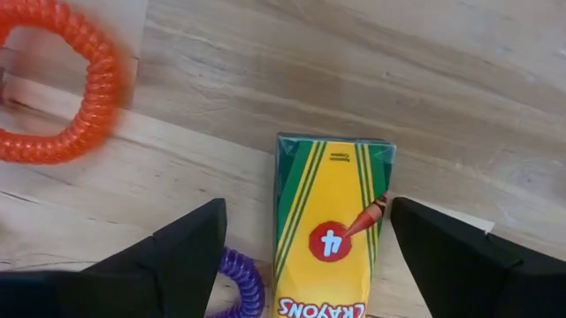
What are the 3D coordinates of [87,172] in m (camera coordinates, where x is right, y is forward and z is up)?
(-0.074, 0.103, -0.005)

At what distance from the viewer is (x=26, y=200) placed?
10.7 centimetres

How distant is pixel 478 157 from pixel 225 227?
94mm

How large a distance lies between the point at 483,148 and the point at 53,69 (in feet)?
0.489

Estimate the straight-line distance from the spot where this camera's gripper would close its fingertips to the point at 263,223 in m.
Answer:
0.021

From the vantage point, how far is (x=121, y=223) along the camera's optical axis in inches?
4.30

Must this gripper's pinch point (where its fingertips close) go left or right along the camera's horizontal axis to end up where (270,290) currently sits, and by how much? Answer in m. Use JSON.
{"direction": "left", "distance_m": 0.018}

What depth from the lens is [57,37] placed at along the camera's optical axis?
0.090m

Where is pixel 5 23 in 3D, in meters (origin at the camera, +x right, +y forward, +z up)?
(-0.085, 0.086, 0.041)

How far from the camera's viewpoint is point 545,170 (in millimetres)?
103

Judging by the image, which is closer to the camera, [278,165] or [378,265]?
[278,165]

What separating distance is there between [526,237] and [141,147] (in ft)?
0.493

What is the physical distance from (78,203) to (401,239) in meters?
0.120

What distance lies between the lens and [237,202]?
0.107 metres

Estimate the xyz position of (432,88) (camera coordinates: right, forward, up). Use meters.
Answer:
(0.048, 0.095, 0.024)

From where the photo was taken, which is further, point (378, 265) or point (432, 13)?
point (378, 265)

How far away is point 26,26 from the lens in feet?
0.292

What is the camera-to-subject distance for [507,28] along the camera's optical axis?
0.090 m

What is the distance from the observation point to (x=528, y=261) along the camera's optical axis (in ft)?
0.198

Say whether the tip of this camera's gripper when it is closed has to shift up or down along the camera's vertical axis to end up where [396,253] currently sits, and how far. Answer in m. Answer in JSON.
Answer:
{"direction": "down", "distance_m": 0.019}

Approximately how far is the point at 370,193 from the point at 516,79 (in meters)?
0.062

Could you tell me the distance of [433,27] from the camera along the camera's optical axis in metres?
0.090

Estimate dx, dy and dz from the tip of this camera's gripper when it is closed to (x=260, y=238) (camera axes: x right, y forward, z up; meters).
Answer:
(-0.021, 0.002, -0.012)
